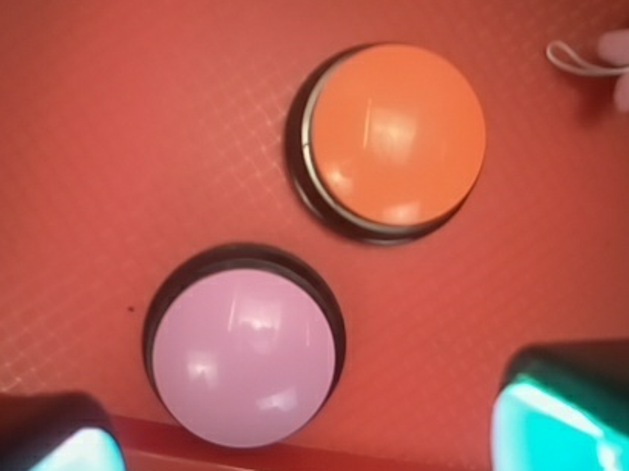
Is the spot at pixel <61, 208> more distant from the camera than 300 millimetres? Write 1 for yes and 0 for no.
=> 0
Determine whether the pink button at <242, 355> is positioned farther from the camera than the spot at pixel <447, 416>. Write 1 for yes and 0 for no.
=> 0
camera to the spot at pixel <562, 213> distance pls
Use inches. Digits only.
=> 9.5
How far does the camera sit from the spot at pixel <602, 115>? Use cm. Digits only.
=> 24.4
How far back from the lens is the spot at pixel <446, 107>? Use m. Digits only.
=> 0.195
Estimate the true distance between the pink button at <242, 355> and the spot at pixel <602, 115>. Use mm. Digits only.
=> 207
